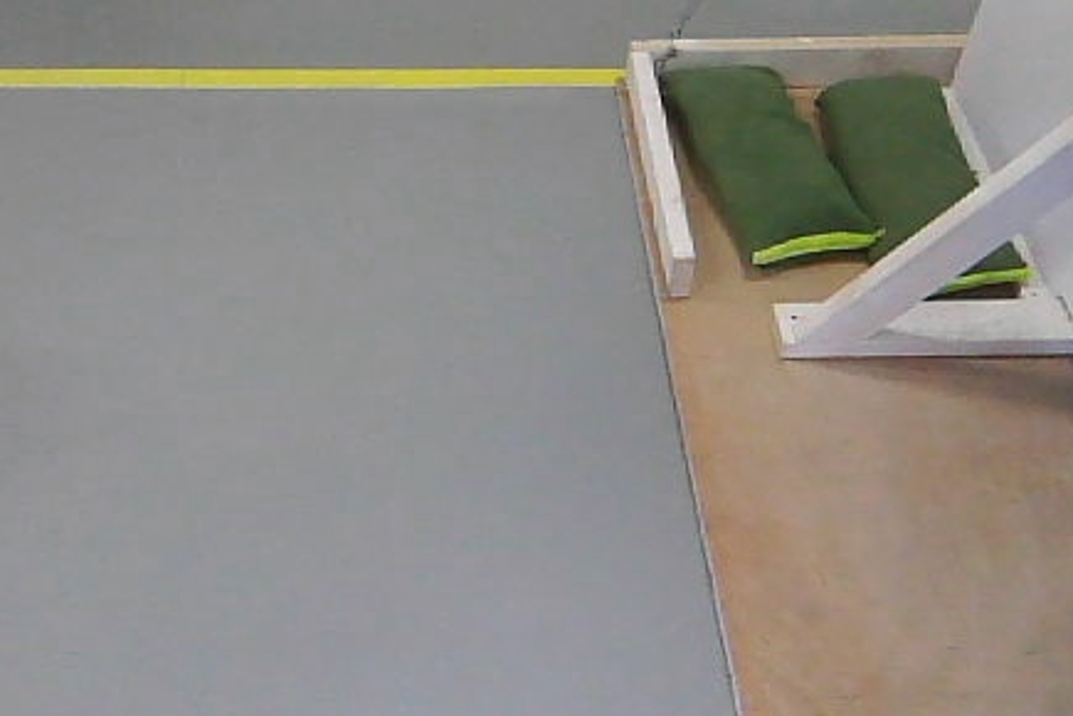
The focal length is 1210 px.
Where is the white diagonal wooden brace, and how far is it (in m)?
(926, 260), 1.580 m
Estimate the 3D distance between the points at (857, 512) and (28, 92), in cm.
157.8
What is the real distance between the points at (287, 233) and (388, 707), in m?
0.836
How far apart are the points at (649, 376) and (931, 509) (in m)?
0.407
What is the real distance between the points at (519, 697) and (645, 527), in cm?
28.9
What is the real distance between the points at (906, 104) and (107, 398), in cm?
132.9
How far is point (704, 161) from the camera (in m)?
1.922
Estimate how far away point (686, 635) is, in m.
1.447
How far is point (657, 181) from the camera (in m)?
1.860
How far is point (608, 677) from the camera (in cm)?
140.5
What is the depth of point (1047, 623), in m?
1.429
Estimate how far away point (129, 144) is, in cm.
208.8
